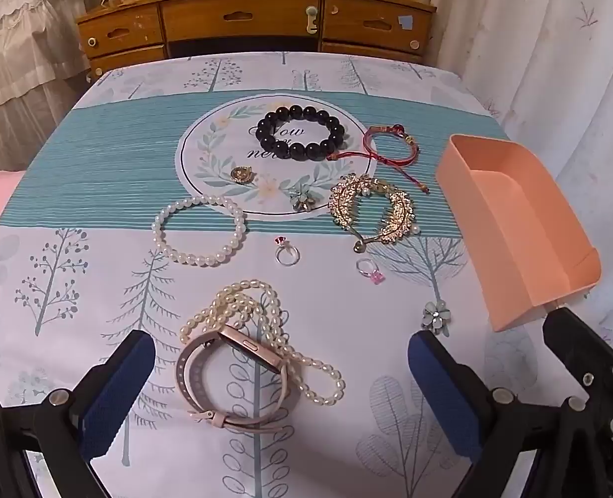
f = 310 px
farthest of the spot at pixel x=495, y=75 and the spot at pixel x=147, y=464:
The spot at pixel x=495, y=75
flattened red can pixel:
Not in this picture
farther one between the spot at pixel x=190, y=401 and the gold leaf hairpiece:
The gold leaf hairpiece
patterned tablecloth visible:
1
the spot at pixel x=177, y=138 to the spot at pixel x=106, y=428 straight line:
30.5 centimetres
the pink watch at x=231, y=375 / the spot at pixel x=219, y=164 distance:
19.3 centimetres
